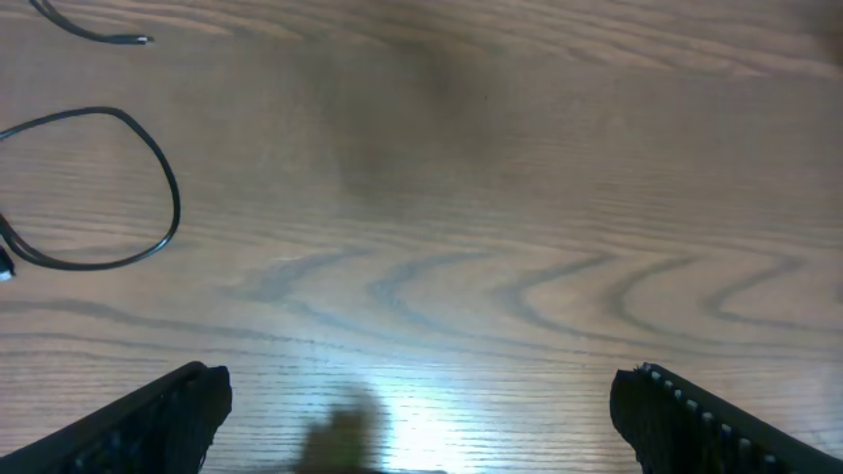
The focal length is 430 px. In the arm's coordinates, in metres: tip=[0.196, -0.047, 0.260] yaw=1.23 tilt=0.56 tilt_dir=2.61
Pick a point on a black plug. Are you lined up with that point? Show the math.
Black plug: pixel (7, 265)
Spot straight below the gripper: (385, 306)
Offset right in the picture ~ -0.294 m
Offset up in the picture ~ 0.030 m
Picture right, in the arm's axes = (cos(yaw), sin(yaw)) = (cos(1.23), sin(1.23)) = (0.334, 0.942)
Picture up, in the arm's axes = (-sin(yaw), cos(yaw)) = (-0.942, 0.334)
Move = offset right * picture right + offset up * picture up = -0.294 * (0.334, 0.942) + 0.030 * (-0.942, 0.334) = (-0.126, -0.267) m
New position = tip + move = (0.196, -0.047) + (-0.126, -0.267) = (0.070, -0.314) m
Length of the move = sqrt((-0.126)**2 + (-0.267)**2) = 0.295 m
Lined up (within 0.02 m)? 0.295 >= 0.02, so no
